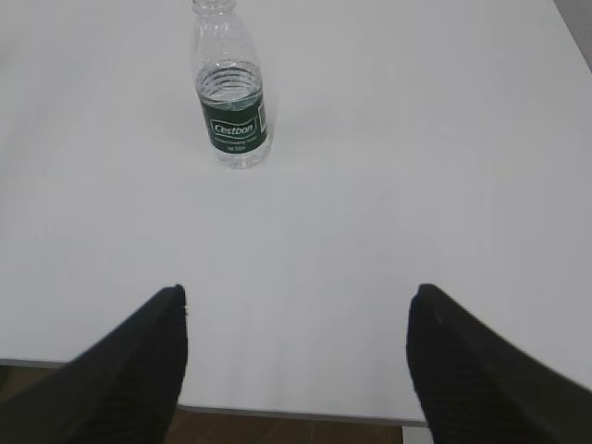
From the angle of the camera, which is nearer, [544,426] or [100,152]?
[544,426]

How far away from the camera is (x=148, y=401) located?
8.9 centimetres

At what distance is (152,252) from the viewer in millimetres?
396

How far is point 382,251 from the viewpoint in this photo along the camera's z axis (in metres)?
0.389

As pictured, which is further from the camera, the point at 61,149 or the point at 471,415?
the point at 61,149

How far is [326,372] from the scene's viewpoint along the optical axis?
32.9 cm

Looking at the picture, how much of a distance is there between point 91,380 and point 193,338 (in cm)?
28.6

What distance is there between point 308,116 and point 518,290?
0.885 feet

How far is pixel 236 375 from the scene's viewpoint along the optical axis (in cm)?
33.0

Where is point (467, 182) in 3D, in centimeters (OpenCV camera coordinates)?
(16.1, -2.2, 43.2)

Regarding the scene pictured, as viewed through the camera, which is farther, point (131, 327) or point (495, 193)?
point (495, 193)

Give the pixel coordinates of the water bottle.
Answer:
(232, 92)

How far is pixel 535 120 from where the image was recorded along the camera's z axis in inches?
18.91

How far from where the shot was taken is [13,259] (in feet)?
1.294

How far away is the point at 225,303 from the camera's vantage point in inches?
14.33

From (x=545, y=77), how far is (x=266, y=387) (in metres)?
0.455

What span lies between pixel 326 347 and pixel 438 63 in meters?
0.374

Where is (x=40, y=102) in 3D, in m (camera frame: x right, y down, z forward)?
(-0.293, -0.118, 0.520)
